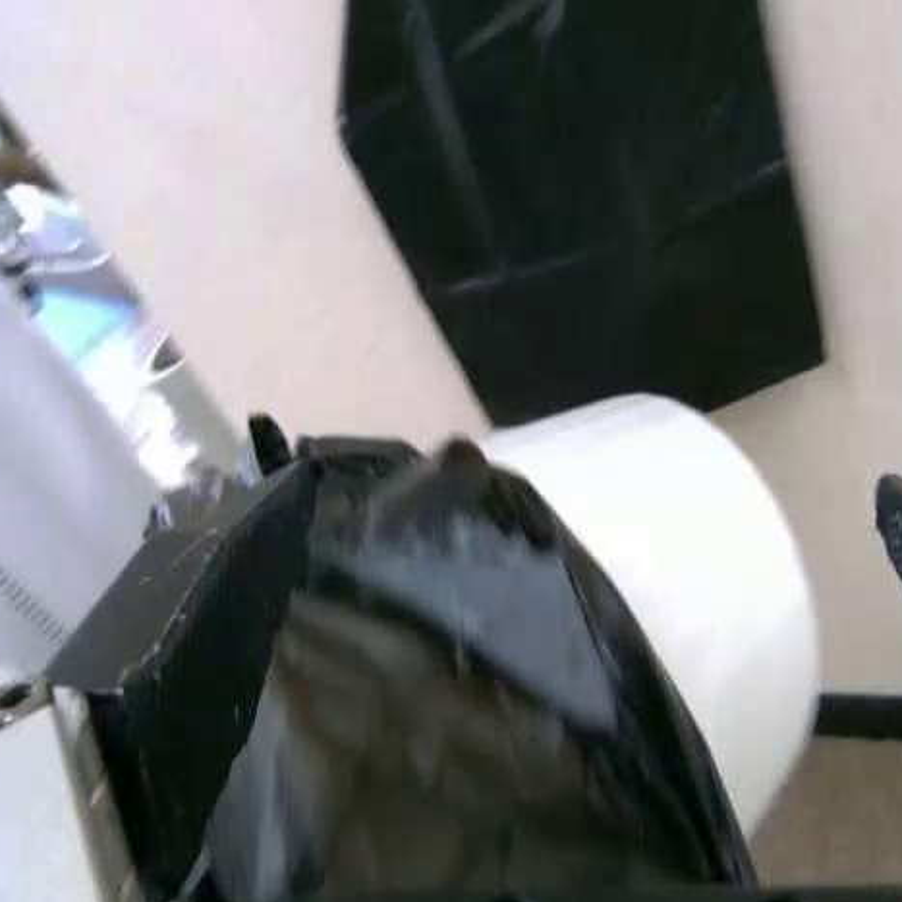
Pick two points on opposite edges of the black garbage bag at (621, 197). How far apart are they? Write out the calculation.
Real size ≈ 30.2 cm
Endpoints: (384, 214), (790, 186)
Apparent size = √((790 - 384)² + (214 - 186)²) = 407 px
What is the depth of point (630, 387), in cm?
49.4
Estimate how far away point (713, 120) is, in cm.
37.0
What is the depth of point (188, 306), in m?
0.710
